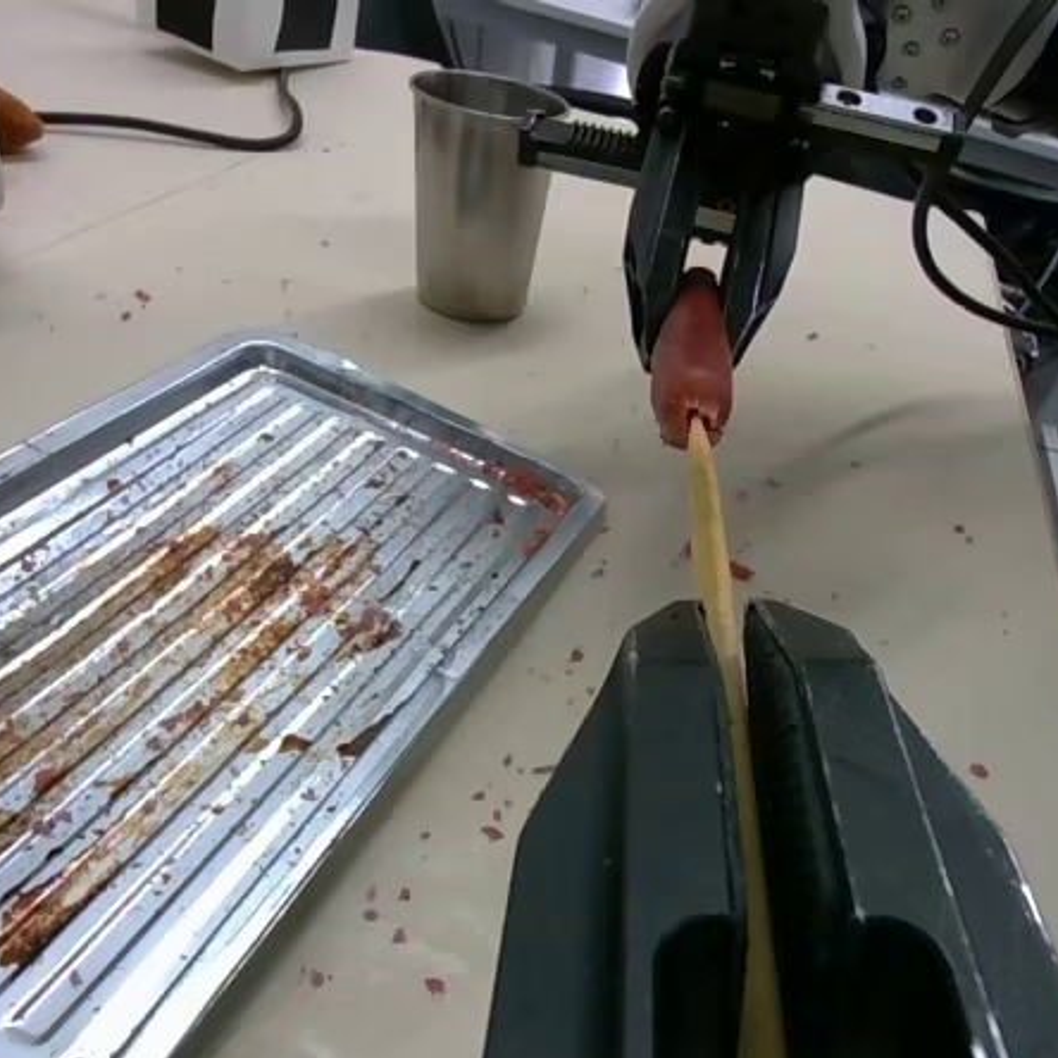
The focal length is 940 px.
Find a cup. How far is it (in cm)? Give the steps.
Position in the image: (477, 198)
Edges: (487, 75), (487, 322)
Span in the image = 322 - 75 = 247 px
True span ~ 10.2 cm
Depth = focal length * true span / span in the image = 940 * 10.2 / 247 = 38.8 cm
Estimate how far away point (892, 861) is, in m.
0.062
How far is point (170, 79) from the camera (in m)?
0.563
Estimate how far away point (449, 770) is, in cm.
20.9
